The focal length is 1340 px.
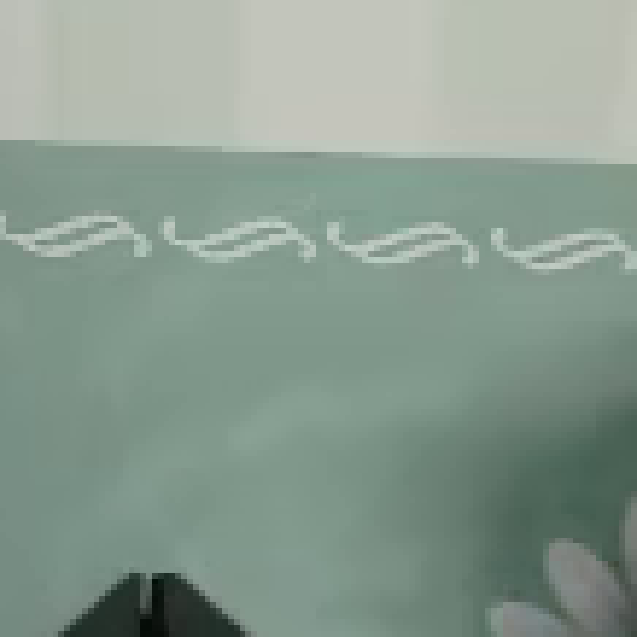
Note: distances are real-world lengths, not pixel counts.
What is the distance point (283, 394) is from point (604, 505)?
0.278ft

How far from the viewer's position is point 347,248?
0.303m

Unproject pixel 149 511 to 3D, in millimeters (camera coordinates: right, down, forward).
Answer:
(-39, 45, 311)

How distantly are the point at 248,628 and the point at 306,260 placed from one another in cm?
9.2

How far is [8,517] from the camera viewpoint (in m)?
0.304

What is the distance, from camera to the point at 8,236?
28.6cm

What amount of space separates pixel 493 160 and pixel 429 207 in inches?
0.68

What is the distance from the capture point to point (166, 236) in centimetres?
29.4

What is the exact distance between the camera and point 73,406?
300 mm

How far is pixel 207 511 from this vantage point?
31.4 centimetres

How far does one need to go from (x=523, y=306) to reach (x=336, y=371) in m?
0.045

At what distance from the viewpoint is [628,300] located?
0.320m

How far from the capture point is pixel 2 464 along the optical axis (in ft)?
0.986

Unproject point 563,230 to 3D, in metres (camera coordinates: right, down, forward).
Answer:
(0.054, -0.020, 0.312)

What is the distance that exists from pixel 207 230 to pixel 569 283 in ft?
0.275

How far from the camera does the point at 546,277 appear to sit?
0.313 meters

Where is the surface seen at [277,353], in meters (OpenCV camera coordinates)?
(-0.009, 0.008, 0.306)

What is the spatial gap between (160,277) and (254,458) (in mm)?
49
